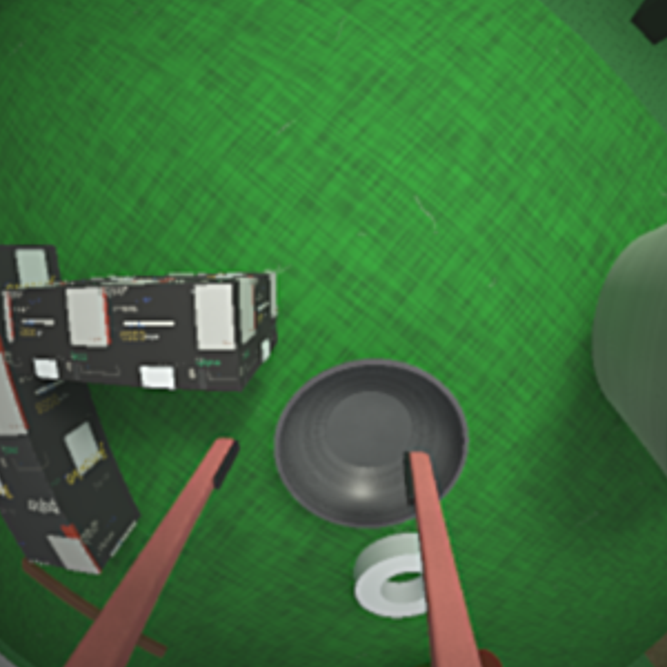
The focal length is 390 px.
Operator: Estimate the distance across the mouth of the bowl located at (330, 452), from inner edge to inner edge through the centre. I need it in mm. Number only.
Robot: 85
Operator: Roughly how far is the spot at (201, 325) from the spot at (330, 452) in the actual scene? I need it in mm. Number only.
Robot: 110
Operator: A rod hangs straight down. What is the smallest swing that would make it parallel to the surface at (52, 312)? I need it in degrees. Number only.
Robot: 90
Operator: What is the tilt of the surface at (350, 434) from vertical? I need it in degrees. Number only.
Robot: 90
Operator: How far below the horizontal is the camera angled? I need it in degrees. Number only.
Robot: 79
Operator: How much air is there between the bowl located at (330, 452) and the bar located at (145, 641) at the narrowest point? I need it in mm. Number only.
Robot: 248
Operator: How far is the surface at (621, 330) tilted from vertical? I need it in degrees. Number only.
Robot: 14
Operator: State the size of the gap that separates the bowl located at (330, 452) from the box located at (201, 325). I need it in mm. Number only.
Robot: 19
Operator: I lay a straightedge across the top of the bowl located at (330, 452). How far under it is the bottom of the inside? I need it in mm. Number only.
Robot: 24
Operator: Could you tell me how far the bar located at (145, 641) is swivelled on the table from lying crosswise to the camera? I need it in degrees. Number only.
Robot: 29
